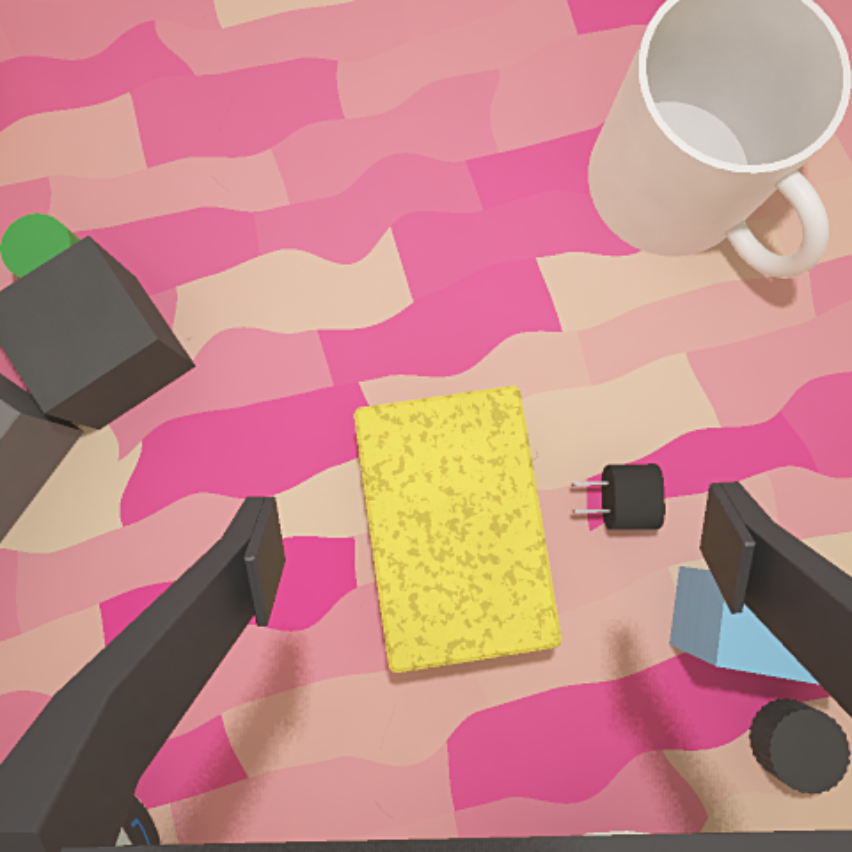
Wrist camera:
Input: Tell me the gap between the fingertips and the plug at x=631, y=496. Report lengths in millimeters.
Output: 185mm.
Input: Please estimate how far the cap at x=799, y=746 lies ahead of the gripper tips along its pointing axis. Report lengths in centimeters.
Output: 8.6cm more.
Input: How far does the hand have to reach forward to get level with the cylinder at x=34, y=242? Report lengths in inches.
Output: Around 7.9in forward.
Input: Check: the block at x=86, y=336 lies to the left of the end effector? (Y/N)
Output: Y
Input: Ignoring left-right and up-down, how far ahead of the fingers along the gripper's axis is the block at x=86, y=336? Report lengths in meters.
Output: 0.155m from the fingertips.
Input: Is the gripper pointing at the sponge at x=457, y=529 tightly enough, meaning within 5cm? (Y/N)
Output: N
